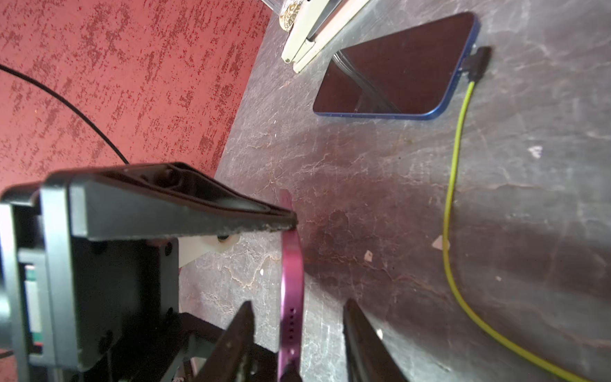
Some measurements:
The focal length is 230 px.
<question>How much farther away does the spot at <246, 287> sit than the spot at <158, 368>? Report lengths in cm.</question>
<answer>17</answer>
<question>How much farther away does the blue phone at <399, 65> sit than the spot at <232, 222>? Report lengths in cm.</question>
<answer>9</answer>
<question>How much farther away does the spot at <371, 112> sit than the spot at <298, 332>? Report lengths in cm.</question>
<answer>11</answer>
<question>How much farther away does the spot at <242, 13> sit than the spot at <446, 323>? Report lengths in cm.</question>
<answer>47</answer>
